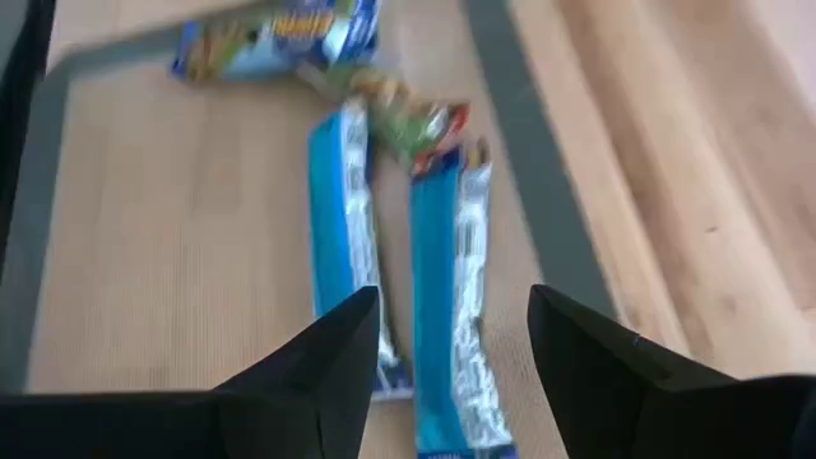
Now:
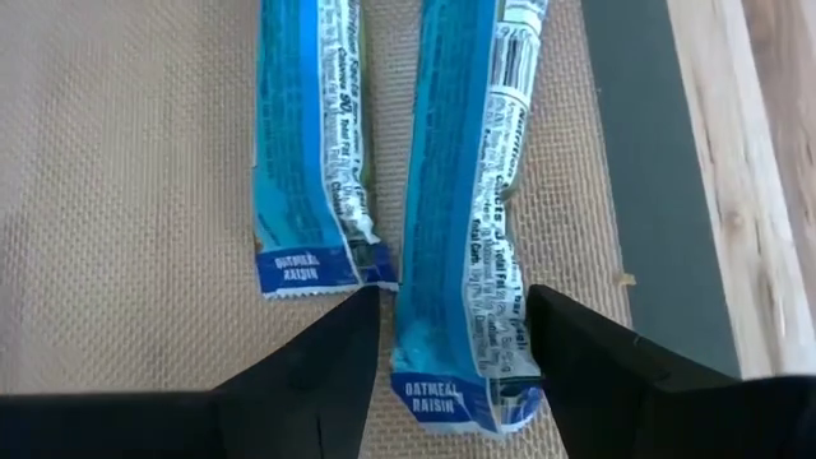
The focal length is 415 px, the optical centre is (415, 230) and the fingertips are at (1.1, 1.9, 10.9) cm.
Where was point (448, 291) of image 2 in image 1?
[444, 393]
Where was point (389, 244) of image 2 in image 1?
[406, 362]
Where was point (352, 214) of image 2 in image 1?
[380, 348]
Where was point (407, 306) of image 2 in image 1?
[421, 406]
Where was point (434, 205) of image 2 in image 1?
[430, 333]
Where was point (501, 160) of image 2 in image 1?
[469, 303]
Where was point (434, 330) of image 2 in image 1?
[439, 420]
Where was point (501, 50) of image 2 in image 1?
[461, 233]
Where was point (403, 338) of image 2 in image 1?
[421, 428]
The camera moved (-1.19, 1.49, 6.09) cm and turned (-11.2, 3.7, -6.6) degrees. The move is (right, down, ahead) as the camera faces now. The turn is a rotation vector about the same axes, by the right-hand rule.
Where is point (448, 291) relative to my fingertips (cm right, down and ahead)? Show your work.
Match in image 1: (444, 393)
Lens distortion: small
Corrected for the turn = (444, 393) rotated by (11.2, -3.7, 6.6) degrees = (403, 306)
Shift in x = 403 - 448 = -45 px
Pixels from centre = 403 - 415 = -12 px
Depth = (focal length * move right - pixels from centre * move ahead) / shift = (415 * (-1.19) - (-12) * 6.09) / (-45) = (-493.85 - (-73.08)) / (-45) = -420.77 / (-45) = 9.4 cm
Right of the camera = (x - centre x) * depth / focal length = (448 - 415) * 9.4 / 415 = 0.7 cm
Down from the camera = (y - centre y) * depth / focal length = (291 - 230) * 9.4 / 415 = 1.4 cm
From the fingertips = (right, down, depth) - fingertips = (0.7, 1.4, 9.4) - (1.1, 1.9, 10.9) = (-0.4, -0.5, -1.5) cm
Between the fingers? yes
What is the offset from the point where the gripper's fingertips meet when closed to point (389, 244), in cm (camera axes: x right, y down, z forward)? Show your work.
Match in image 1: (406, 362)
Lens distortion: small
Corrected for the turn = (406, 362) rotated by (11.2, -3.7, 6.6) degrees = (370, 274)
Shift in y = 274 - 244 = 30 px
Pixels from centre = 274 - 230 = 44 px
Depth = (focal length * move down - pixels from centre * move ahead) / shift = (415 * 1.49 - 44 * 6.09) / 30 = (618.35 - 267.96) / 30 = 350.39 / 30 = 11.7 cm
Right of the camera = (x - centre x) * depth / focal length = (389 - 415) * 11.7 / 415 = -0.7 cm
Down from the camera = (y - centre y) * depth / focal length = (244 - 230) * 11.7 / 415 = 0.4 cm
From the fingertips = (right, down, depth) - fingertips = (-0.7, 0.4, 11.7) - (1.1, 1.9, 10.9) = (-1.8, -1.5, 0.8) cm
Between the fingers? maybe
